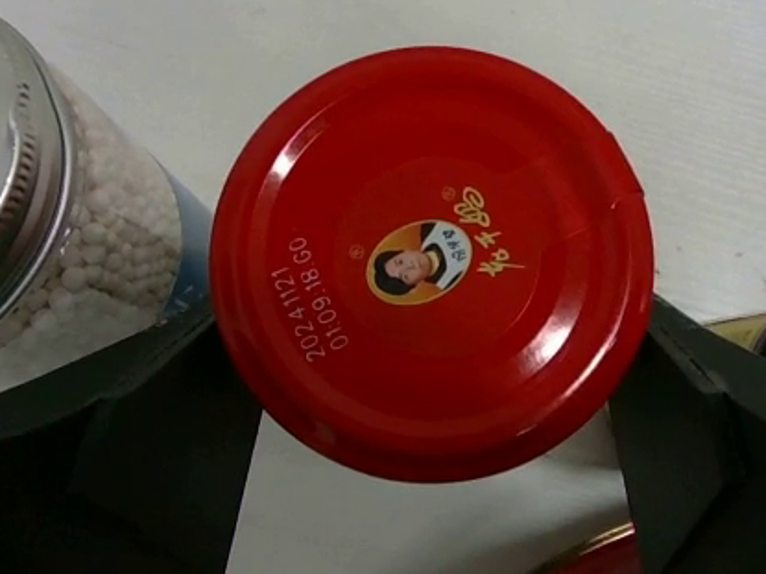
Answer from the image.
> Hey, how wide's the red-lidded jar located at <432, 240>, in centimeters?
Roughly 6.4 cm.
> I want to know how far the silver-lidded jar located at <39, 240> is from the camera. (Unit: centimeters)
Roughly 9.6 cm.
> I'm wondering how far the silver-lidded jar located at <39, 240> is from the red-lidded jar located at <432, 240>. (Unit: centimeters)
Roughly 5.4 cm.
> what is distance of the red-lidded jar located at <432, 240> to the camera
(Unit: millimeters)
Roughly 106 mm.
